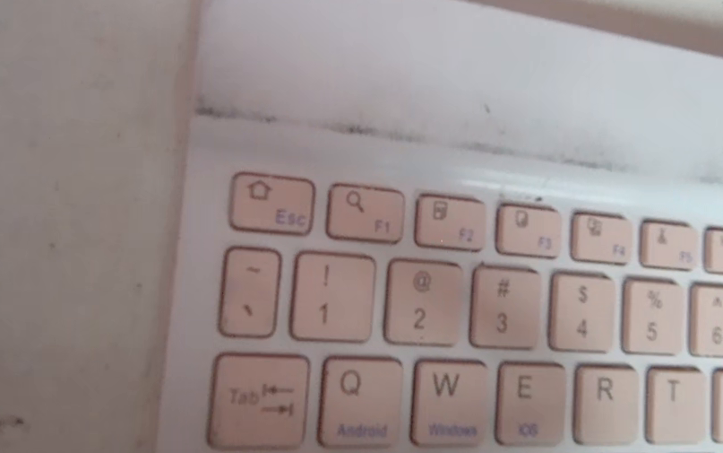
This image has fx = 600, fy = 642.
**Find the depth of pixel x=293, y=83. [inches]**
It's 4.2 in away.

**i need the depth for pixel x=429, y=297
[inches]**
Somewhere near 4.2 in.

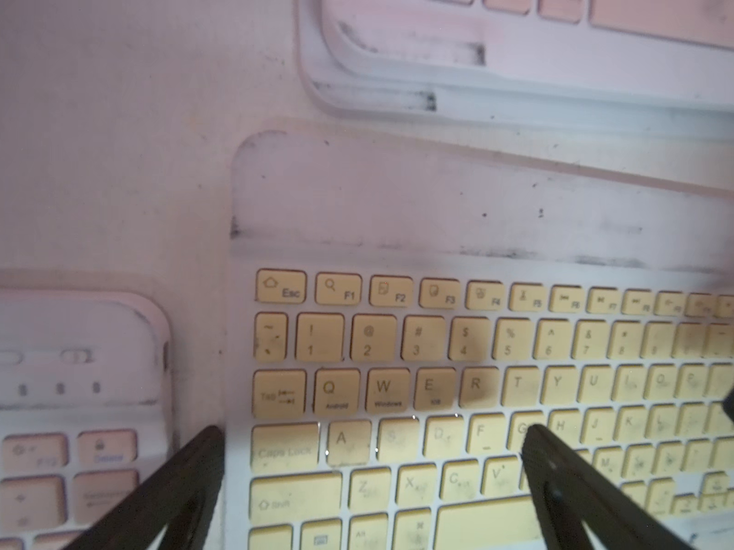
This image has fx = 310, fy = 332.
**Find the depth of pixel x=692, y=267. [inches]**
It's 4.8 in away.

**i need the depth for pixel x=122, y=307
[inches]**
Somewhere near 3.3 in.

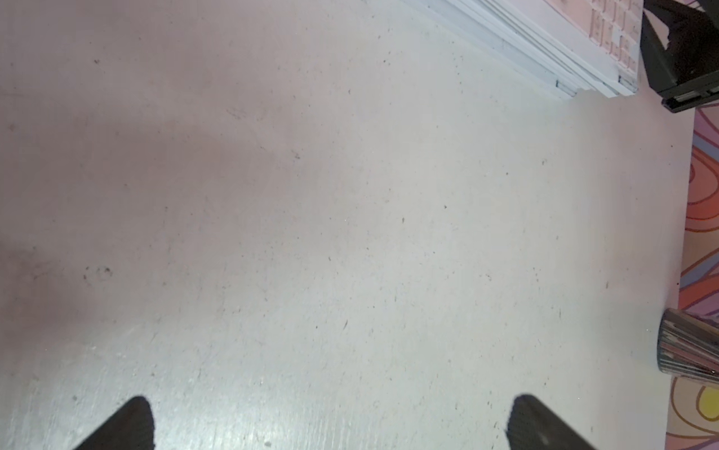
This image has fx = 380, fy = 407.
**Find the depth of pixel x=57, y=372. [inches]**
It's 4.2 in away.

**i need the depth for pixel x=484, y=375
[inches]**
Somewhere near 10.4 in.

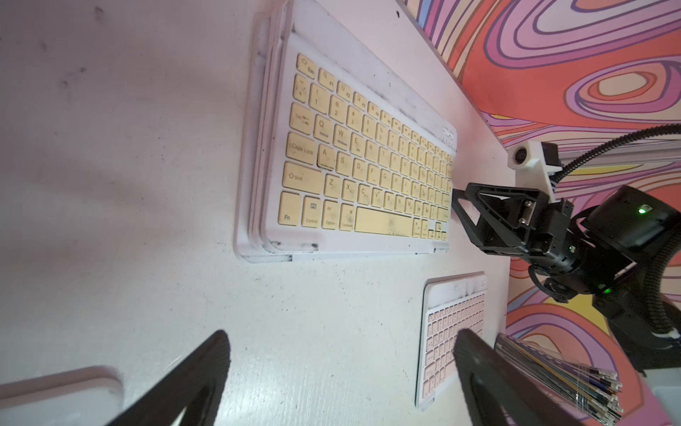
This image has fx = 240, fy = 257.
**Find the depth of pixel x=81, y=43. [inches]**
It's 4.0 in away.

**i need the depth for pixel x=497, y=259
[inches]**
Somewhere near 20.9 in.

